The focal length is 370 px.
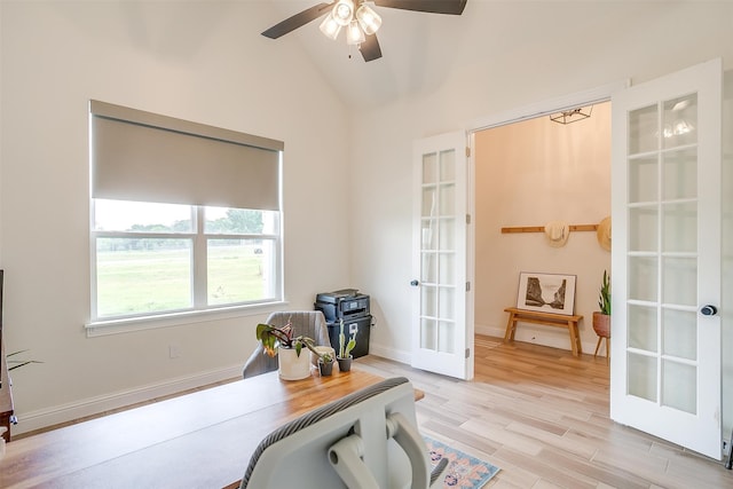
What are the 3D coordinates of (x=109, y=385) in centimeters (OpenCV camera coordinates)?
(-198, 109, 289)

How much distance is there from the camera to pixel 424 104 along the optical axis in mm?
3906

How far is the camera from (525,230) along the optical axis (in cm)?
502

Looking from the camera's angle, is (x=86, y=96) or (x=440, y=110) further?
(x=440, y=110)

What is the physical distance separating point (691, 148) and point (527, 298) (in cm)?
292

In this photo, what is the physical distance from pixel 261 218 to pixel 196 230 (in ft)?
2.25

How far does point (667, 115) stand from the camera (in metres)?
2.42

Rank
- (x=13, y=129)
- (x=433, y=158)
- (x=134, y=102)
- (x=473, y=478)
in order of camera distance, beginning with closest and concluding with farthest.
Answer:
(x=473, y=478) < (x=13, y=129) < (x=134, y=102) < (x=433, y=158)

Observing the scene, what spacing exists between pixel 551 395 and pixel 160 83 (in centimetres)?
420

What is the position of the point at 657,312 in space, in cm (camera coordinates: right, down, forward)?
(189, 44, 243)

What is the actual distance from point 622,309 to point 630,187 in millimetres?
846

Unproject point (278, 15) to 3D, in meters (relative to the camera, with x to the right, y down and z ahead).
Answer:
(-0.89, -2.33, 3.81)

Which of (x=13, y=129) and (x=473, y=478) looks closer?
(x=473, y=478)

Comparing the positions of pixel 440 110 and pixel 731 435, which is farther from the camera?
pixel 440 110

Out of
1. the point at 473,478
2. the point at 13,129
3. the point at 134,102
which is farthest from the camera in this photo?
the point at 134,102

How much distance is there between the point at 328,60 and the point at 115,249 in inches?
111

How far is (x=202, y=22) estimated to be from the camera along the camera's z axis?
3.33 m

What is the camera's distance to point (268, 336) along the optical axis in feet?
5.65

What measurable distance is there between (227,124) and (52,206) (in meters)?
1.53

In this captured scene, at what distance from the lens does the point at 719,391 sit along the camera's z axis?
2.15 m

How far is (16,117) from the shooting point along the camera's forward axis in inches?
99.7

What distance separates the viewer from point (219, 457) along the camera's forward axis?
1087 mm

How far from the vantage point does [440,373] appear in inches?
145
